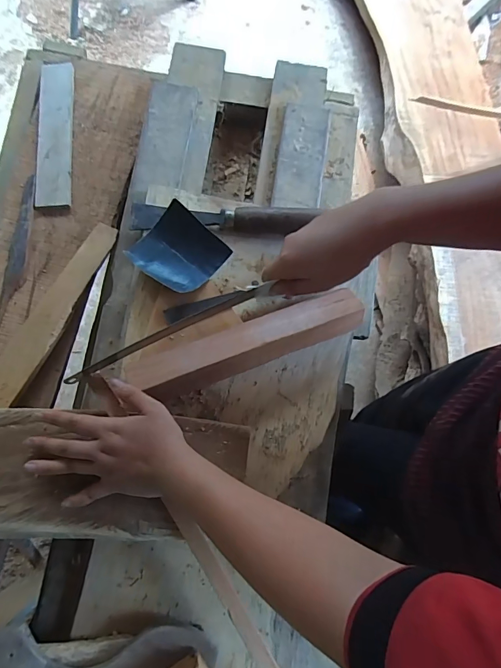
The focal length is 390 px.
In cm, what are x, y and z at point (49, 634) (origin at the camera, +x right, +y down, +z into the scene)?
(-22.6, 33.7, 39.1)

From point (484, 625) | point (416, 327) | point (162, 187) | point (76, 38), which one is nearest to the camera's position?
point (484, 625)

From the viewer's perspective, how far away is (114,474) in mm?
354

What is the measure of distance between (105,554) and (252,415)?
0.231 meters

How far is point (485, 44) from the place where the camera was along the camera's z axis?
1.577 meters

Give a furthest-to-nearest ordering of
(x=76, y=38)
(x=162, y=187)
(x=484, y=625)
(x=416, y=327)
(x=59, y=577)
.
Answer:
(x=76, y=38)
(x=416, y=327)
(x=162, y=187)
(x=59, y=577)
(x=484, y=625)

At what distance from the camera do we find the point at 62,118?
60.6 centimetres

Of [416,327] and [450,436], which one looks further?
[416,327]

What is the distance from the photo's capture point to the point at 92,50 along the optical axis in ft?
4.893

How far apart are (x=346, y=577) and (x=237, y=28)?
185.3 cm

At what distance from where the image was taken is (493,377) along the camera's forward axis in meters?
0.481

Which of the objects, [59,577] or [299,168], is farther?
[299,168]

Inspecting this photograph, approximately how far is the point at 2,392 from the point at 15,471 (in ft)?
0.410

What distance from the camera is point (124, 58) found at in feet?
4.954

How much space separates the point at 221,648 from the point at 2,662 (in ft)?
0.736

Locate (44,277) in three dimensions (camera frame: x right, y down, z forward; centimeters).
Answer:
(-28.8, -7.7, 53.2)

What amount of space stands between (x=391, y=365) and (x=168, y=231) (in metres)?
0.840

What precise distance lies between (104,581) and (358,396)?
955 millimetres

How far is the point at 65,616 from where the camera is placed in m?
0.398

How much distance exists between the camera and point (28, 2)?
4.987 ft

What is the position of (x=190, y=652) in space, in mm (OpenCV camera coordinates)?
(-63, 335, 376)

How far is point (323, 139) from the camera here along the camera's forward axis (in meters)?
0.599

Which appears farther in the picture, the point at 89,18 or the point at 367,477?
the point at 89,18
